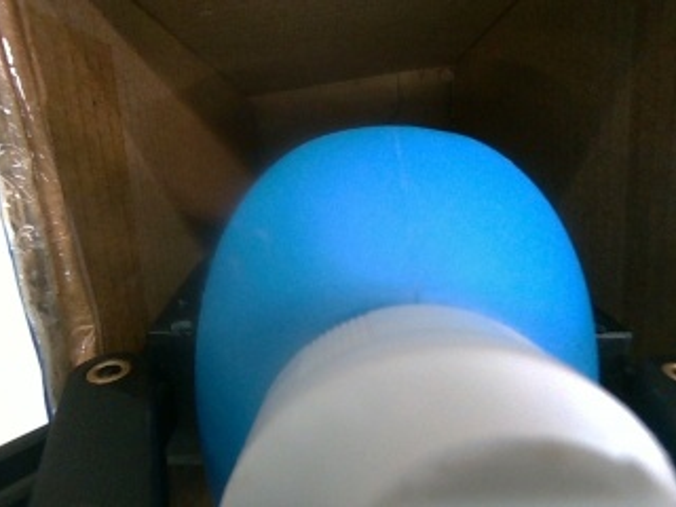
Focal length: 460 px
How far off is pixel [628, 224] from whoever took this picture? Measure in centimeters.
Around 8.6 cm.
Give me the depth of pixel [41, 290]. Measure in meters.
I'd estimate 0.060 m.
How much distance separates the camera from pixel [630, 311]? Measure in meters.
Around 0.081 m.
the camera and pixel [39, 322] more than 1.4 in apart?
Yep.
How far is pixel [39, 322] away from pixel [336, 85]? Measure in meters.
It's about 0.169 m.
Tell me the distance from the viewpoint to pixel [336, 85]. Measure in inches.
It's 8.0 in away.
